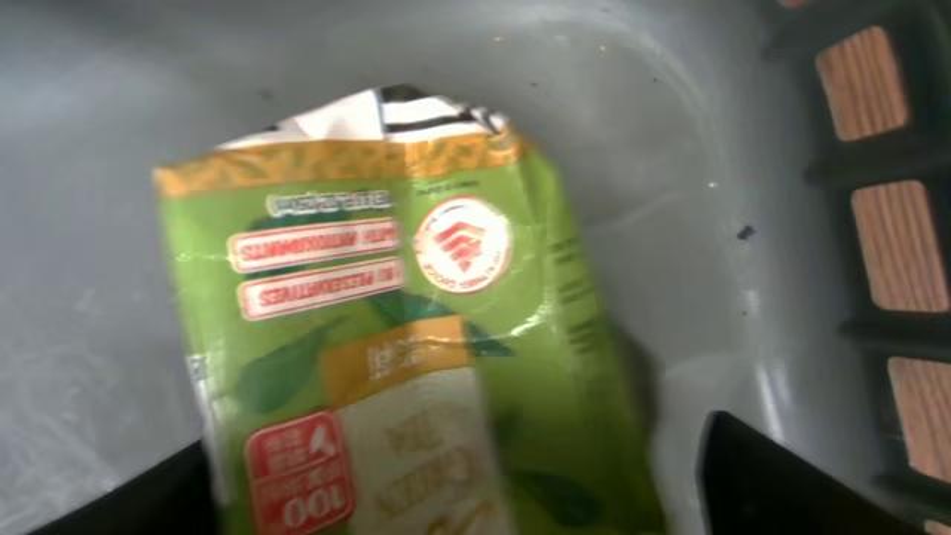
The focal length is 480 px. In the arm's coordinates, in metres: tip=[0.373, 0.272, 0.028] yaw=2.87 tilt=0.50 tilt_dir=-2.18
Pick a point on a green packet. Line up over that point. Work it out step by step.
Green packet: at (407, 370)
Going straight down, the gripper lands at: (461, 419)
Offset right in the picture ≈ -0.014 m
Offset up in the picture ≈ 0.019 m
Picture right, in the arm's axes = (cos(yaw), sin(yaw)) = (cos(2.87), sin(2.87)) = (-0.963, 0.268)
Picture up, in the arm's axes = (-sin(yaw), cos(yaw)) = (-0.268, -0.963)
Move = offset right × picture right + offset up × picture up = -0.014 × (-0.963, 0.268) + 0.019 × (-0.268, -0.963) = (0.008, -0.022) m
Target = tip + move = (0.373, 0.272) + (0.008, -0.022) = (0.381, 0.250) m
Distance to move = √(0.008² + (-0.022)²) = 0.023 m
Already lined up (within 0.02 m)? 0.023 ≥ 0.02, so no
